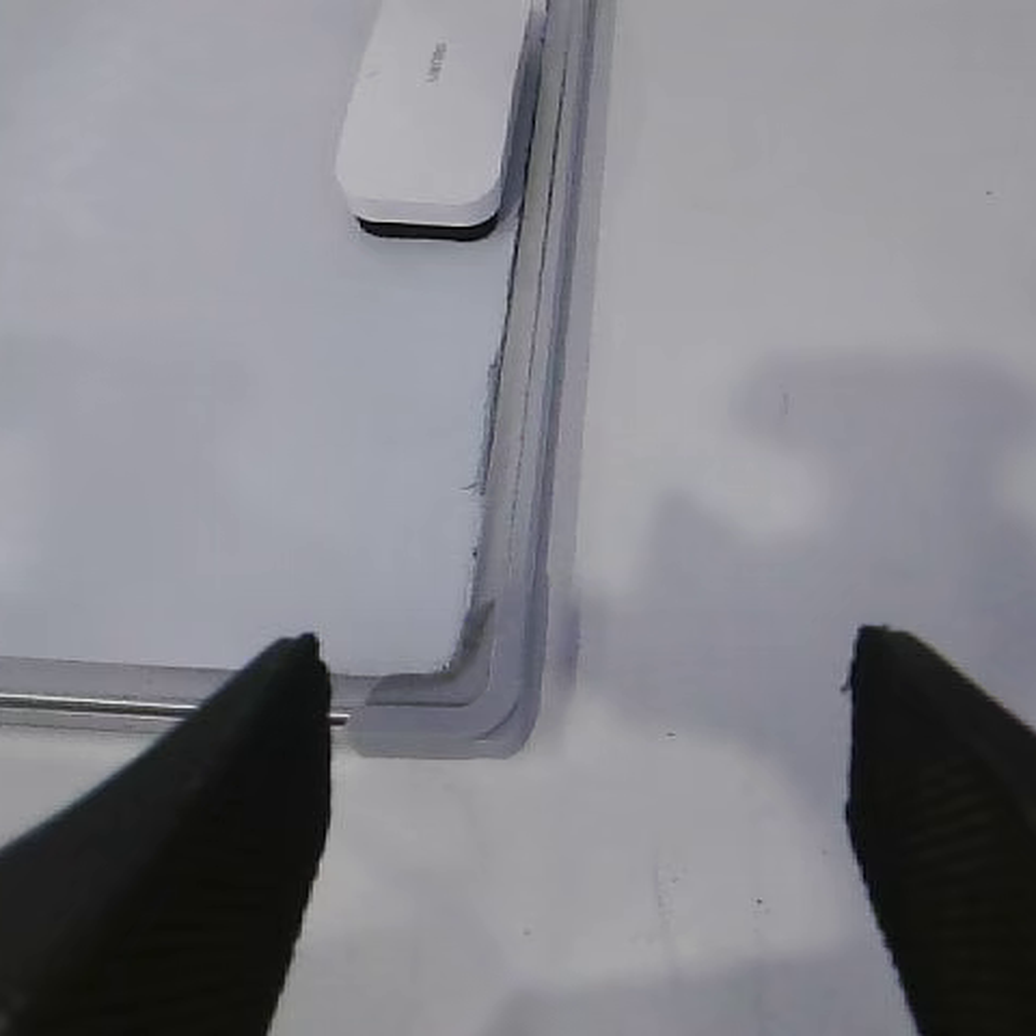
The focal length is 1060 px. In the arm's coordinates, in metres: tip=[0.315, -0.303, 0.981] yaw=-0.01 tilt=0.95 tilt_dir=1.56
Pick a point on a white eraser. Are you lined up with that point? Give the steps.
White eraser: pixel (432, 106)
Where the gripper would land if lowered vertically: (570, 922)
Gap right in the picture ≈ -0.051 m
Gap up in the picture ≈ 0.286 m
Picture right, in the arm's axes = (cos(yaw), sin(yaw)) = (cos(-0.01), sin(-0.01)) = (1.000, -0.010)
Picture up, in the arm's axes = (-sin(yaw), cos(yaw)) = (0.010, 1.000)
Move = gap right × picture right + gap up × picture up = -0.051 × (1.000, -0.010) + 0.286 × (0.010, 1.000) = (-0.048, 0.287) m
New position = tip + move = (0.315, -0.303) + (-0.048, 0.287) = (0.267, -0.016) m
Length of the move = √((-0.048)² + 0.287²) = 0.291 m
Lined up (within 0.02 m)? 0.291 ≥ 0.02, so no
